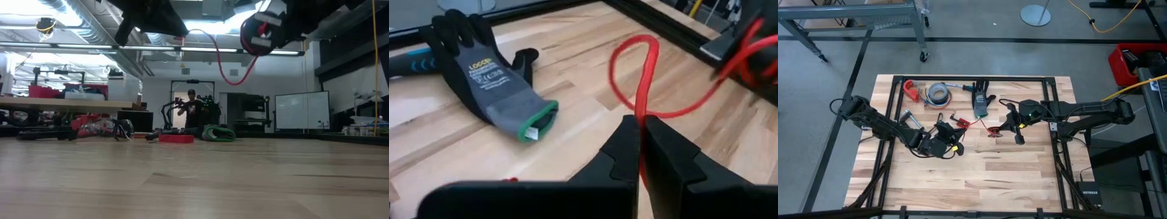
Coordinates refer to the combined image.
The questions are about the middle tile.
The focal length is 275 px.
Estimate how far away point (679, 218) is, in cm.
6.0
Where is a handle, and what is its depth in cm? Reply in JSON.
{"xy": [394, 64], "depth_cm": 33.5}
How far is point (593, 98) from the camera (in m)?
0.412
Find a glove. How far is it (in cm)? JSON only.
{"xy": [488, 79], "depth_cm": 36.1}
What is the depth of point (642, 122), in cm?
9.6
